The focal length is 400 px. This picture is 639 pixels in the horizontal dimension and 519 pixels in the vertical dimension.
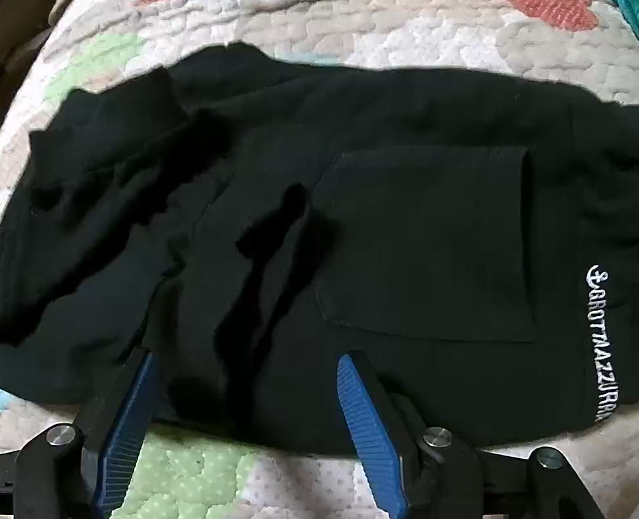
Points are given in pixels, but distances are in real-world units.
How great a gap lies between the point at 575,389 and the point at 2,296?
26.0 cm

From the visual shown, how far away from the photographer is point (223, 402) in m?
0.137

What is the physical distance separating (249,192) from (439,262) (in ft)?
0.270

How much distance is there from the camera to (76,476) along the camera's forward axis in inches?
2.34

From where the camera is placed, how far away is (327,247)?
0.528 ft

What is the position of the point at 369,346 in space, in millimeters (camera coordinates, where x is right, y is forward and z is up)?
(19, 147, -32)

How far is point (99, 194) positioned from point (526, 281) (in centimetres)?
19.3

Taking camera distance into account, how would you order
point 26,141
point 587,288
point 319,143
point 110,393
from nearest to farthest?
point 110,393, point 587,288, point 319,143, point 26,141

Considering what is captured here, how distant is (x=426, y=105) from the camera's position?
0.170 metres

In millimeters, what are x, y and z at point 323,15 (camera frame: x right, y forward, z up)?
(10, 247, 171)

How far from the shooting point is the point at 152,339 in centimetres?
14.2

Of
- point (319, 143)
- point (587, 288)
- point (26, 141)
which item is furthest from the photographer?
point (26, 141)

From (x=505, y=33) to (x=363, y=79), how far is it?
127mm

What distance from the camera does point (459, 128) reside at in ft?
0.545

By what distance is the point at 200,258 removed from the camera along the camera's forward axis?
0.155 m

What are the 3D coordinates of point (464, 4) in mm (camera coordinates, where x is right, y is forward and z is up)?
(111, 231, 176)

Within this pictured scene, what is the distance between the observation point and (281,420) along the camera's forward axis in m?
0.143

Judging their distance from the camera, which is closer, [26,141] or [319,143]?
[319,143]

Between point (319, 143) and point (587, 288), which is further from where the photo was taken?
point (319, 143)

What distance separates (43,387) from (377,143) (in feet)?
0.611

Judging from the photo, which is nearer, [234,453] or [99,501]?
[99,501]

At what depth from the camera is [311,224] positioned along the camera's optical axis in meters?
0.162

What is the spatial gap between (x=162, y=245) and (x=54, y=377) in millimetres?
78
